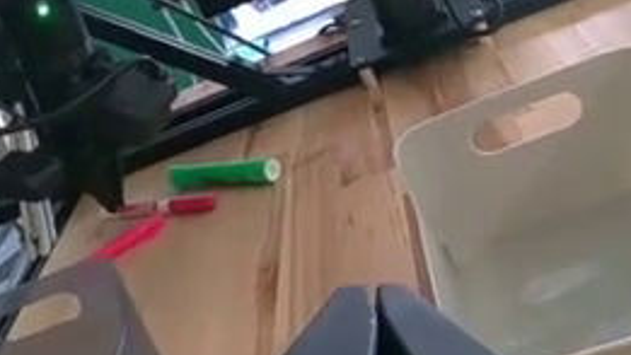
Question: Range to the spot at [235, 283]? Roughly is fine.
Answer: ~514 millimetres

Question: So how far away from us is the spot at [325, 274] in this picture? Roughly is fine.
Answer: ~482 millimetres

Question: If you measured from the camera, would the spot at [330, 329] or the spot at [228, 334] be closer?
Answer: The spot at [330, 329]

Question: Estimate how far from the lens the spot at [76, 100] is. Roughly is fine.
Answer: ~586 millimetres

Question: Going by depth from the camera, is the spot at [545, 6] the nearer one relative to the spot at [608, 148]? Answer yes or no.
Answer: No

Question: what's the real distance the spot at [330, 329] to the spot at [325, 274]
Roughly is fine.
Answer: ~396 millimetres

